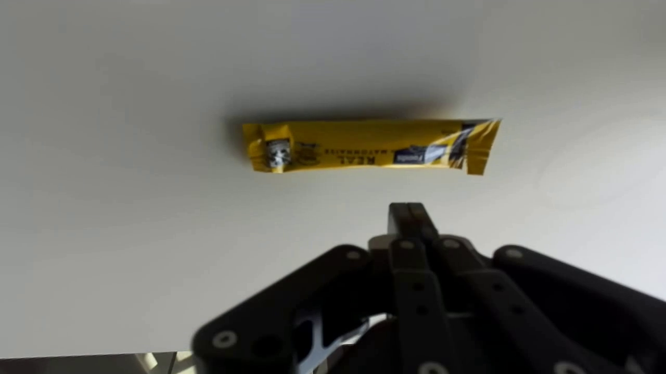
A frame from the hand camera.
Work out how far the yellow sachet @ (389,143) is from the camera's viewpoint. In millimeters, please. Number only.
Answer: 161
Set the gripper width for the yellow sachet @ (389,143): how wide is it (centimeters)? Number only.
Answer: 2.0
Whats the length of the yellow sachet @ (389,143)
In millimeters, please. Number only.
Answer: 107
